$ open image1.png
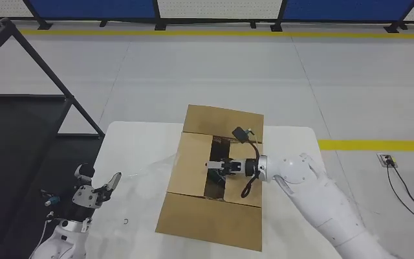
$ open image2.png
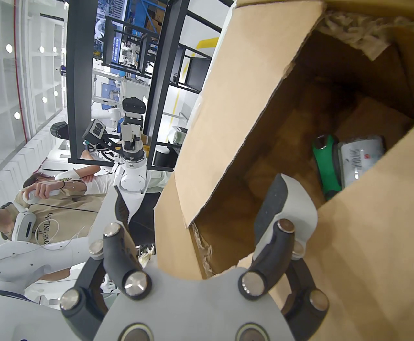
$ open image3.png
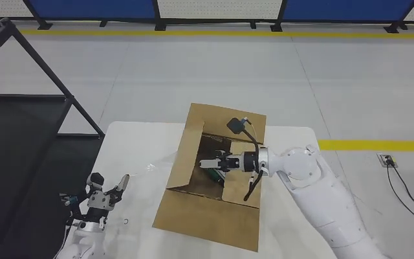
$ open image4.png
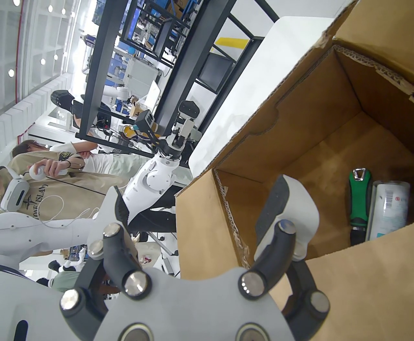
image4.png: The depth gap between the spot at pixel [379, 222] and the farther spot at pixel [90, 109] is 0.399 metres.
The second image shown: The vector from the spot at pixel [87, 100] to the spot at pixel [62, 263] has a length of 0.657 metres.
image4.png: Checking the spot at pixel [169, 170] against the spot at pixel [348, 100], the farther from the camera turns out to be the spot at pixel [169, 170].
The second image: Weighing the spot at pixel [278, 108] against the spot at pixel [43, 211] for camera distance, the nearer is the spot at pixel [278, 108].
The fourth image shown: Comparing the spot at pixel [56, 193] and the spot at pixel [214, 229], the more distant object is the spot at pixel [56, 193].
